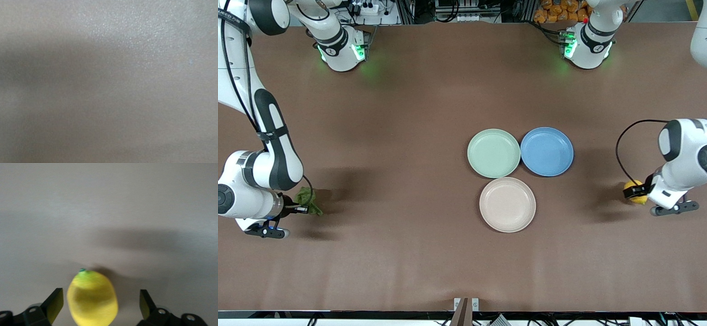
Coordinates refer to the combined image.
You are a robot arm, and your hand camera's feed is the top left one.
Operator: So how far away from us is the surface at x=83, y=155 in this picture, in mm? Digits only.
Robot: 176
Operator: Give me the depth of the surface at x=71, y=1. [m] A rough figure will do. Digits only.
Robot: 0.16
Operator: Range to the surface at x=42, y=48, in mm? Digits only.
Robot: 166
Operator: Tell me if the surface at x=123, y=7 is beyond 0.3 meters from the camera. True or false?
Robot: false
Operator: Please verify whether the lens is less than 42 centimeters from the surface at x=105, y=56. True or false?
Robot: true
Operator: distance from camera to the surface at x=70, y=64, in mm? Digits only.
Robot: 168
